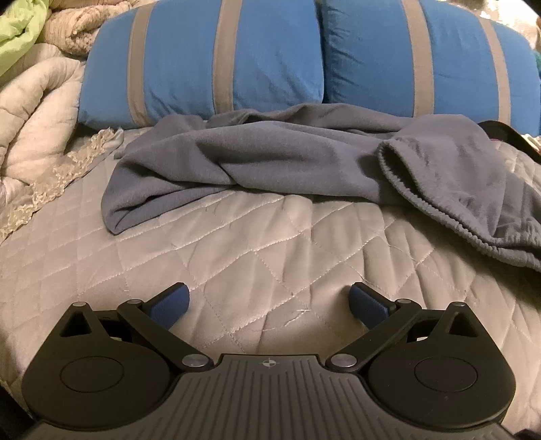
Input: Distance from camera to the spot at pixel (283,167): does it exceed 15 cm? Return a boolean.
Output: true
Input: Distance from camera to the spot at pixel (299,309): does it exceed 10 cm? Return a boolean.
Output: true
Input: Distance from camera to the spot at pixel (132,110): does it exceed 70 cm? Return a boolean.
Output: false
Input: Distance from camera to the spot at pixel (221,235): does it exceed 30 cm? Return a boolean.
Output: false
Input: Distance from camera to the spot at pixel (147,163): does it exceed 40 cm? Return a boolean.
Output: false
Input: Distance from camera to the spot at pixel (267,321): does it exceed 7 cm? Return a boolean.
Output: true
